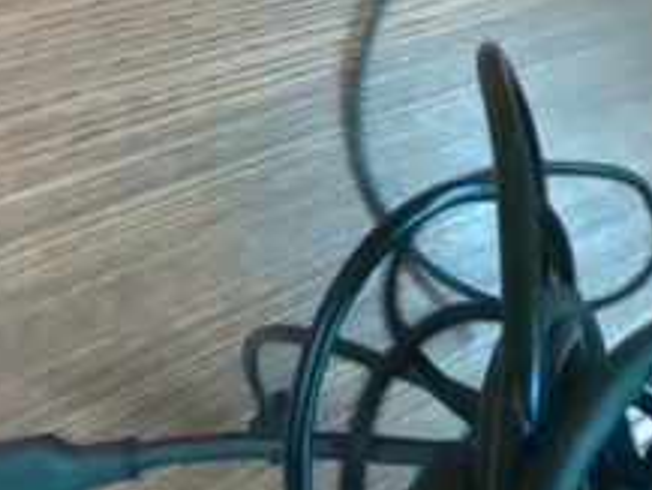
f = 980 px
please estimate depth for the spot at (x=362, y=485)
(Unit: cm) approx. 28.4 centimeters
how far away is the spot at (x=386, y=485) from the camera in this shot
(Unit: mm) approx. 288 millimeters
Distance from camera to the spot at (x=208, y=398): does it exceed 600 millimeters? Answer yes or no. no
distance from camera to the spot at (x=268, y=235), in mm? approx. 282 millimeters
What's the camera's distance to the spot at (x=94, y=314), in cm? approx. 26.1 centimeters
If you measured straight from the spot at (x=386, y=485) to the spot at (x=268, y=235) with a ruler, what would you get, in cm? approx. 7.9 centimeters
